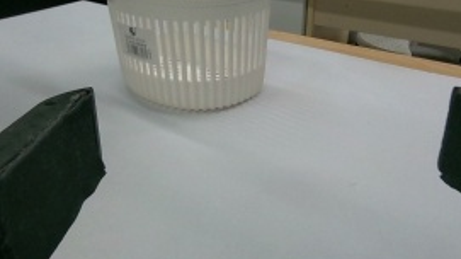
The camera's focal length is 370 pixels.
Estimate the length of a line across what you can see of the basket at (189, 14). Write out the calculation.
Physical size ≈ 13.6 cm
Edge pixels: (114, 31), (270, 1)
Size in the image = √((270 - 114)² + (31 - 1)²) = 159 px
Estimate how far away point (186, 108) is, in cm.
31.9
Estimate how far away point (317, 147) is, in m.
0.275
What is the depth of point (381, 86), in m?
0.371
